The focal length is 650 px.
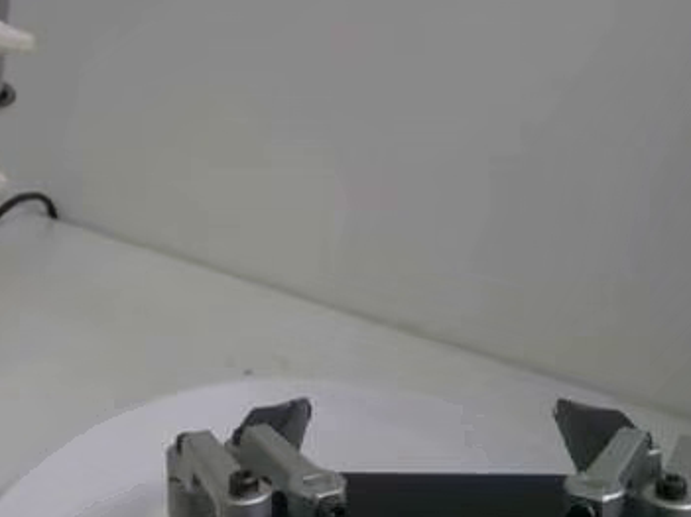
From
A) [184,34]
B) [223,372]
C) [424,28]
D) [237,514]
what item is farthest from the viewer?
[184,34]

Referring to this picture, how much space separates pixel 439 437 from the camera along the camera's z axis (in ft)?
1.241

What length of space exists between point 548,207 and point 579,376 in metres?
0.143

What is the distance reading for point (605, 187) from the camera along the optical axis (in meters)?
0.468

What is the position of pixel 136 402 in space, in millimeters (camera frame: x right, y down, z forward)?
(-117, 82, 377)

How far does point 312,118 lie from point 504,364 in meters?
0.258

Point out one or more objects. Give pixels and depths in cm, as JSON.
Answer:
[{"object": "white plate", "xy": [418, 405], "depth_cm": 39.0}]

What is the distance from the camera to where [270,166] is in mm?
551

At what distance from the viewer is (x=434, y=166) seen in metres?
0.506

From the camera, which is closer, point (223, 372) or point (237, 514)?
point (237, 514)

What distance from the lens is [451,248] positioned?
0.517 meters

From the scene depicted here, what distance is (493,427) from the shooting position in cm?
39.2

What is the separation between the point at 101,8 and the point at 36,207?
193 mm

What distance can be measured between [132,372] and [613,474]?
1.046ft

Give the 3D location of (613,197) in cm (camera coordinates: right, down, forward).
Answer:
(20.2, -4.6, 46.8)

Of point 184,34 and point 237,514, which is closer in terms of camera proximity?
point 237,514

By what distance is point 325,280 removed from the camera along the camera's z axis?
0.558 meters

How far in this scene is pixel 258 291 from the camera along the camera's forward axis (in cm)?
56.6
